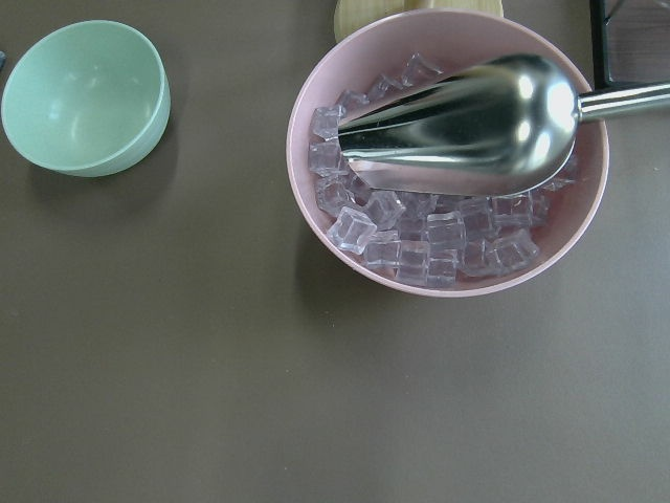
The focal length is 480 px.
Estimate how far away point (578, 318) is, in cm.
36.1
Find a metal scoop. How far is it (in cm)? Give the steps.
Position in the image: (492, 130)
Edges: (482, 64), (535, 186)
Apparent size = √((535 - 482)² + (186 - 64)²) = 133 px
Real size ≈ 8.2 cm
Distance = focal length × real size / apparent size = 480 × 8.2 / 133 = 29.6 cm
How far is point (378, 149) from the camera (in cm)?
31.8
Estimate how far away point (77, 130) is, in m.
0.43
